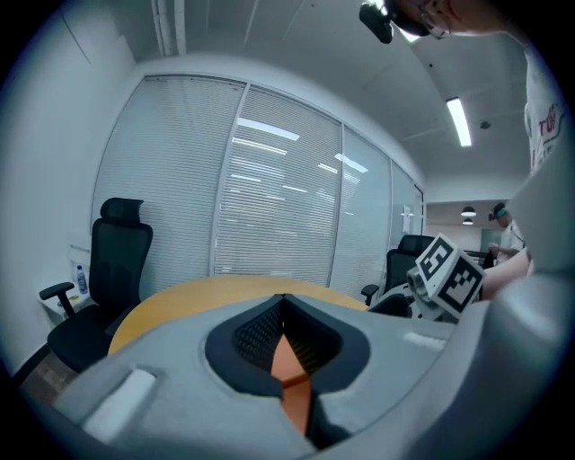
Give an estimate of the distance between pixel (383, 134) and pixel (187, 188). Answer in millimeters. 2799
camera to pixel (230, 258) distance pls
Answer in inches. 37.1
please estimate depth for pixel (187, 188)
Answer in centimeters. 80.9
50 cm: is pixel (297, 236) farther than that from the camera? Yep
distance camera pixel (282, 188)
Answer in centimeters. 108.1
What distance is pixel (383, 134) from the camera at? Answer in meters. 1.714
